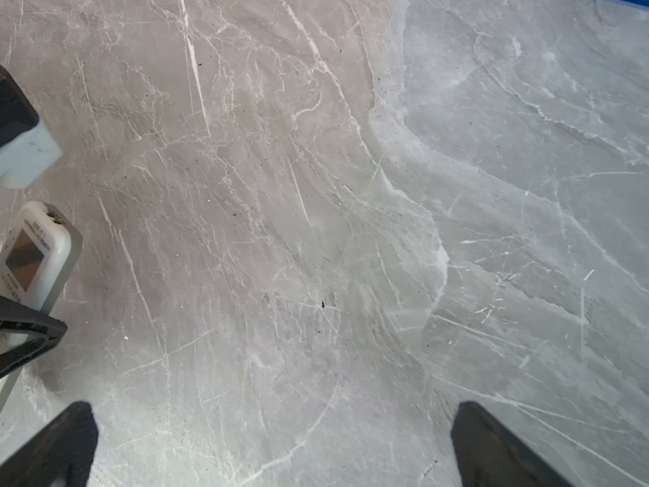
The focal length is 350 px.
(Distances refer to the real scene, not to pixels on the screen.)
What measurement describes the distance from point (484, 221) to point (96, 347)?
32.1 cm

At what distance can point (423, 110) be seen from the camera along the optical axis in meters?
0.341

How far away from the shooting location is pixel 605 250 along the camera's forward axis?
30.3 cm

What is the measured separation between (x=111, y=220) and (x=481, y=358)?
0.311 metres

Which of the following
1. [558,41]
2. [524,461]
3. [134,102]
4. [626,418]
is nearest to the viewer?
[524,461]

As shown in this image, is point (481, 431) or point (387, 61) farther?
point (387, 61)

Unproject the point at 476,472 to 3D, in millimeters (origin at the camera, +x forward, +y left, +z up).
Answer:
(94, -35, -51)

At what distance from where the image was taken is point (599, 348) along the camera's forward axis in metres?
0.278

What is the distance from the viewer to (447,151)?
0.327 metres

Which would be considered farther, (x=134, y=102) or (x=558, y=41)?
(x=558, y=41)

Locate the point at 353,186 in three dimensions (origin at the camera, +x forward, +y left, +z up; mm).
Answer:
(311, -23, 47)

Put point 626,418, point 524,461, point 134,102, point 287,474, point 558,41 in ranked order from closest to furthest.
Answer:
point 524,461, point 287,474, point 626,418, point 134,102, point 558,41

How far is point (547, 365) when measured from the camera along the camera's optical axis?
0.272 meters

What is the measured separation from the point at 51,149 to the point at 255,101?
21.9cm

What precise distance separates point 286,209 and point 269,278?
58 millimetres

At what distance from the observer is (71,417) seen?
0.082 meters

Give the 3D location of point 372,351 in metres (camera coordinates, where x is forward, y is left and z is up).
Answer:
(0.268, -0.032, -0.072)

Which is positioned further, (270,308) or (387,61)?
(387,61)

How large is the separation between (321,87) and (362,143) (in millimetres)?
73

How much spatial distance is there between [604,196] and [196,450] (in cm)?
36.4

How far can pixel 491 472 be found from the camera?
0.088m

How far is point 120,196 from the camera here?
298 mm

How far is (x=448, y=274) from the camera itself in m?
0.289
